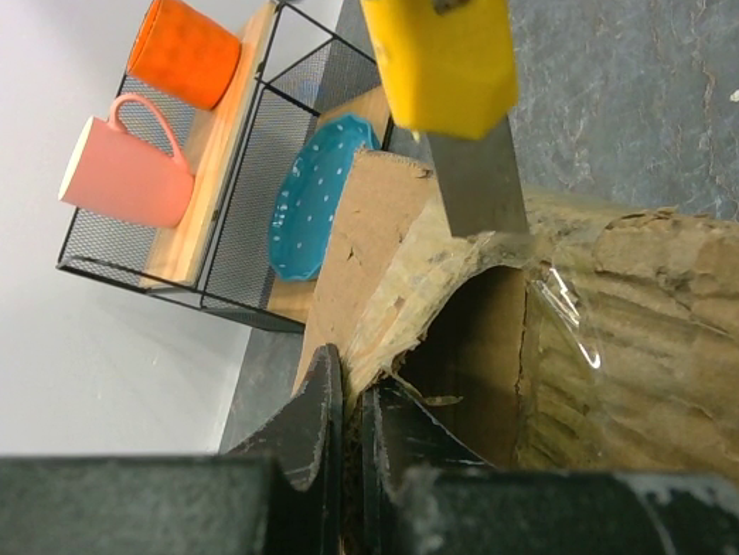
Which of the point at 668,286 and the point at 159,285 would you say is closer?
the point at 668,286

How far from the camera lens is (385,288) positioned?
121 millimetres

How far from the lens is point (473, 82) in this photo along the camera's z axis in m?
0.075

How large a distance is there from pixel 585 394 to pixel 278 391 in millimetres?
557

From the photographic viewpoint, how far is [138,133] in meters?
0.615

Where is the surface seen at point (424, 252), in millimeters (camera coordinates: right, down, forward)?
(11, -5, 113)

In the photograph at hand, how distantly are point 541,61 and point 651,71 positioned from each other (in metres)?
0.107

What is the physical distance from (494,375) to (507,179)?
1.80 inches

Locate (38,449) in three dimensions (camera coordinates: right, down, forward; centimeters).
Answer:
(-36.9, 19.2, 60.5)

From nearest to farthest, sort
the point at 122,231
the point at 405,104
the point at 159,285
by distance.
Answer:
the point at 405,104 < the point at 159,285 < the point at 122,231

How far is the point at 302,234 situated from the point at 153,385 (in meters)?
0.268

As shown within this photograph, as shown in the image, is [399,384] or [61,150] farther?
[61,150]

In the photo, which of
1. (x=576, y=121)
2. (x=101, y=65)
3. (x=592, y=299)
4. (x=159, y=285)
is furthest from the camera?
(x=101, y=65)

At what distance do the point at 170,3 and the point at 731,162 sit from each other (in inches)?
18.80

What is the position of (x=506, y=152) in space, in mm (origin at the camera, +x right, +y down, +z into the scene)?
(21, -19, 84)

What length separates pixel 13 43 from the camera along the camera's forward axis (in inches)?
24.06

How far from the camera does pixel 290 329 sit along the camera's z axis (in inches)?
23.22

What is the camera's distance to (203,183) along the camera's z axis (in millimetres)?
527

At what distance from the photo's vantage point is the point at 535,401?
0.107 meters

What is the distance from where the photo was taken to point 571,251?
0.309ft

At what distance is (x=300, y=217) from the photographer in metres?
0.662

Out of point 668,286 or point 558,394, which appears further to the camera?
point 558,394
